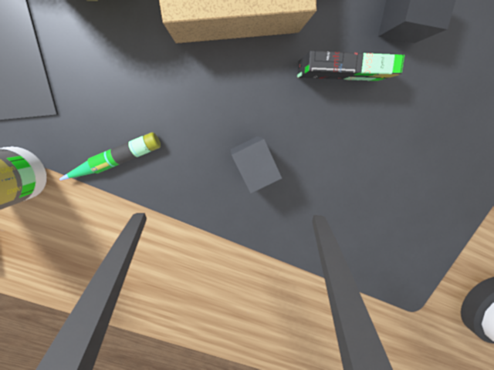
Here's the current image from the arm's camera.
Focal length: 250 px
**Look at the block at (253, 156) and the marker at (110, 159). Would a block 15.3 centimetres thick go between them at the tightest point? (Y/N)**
N

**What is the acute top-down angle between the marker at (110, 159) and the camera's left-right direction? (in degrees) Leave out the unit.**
22

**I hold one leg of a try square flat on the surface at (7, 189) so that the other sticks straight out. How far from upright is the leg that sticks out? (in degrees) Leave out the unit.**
90

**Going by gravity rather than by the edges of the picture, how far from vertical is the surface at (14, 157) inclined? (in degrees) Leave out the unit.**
0

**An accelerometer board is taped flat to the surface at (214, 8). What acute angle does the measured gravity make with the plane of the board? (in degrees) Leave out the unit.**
90

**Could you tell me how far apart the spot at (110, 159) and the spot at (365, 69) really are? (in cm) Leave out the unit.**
24.6

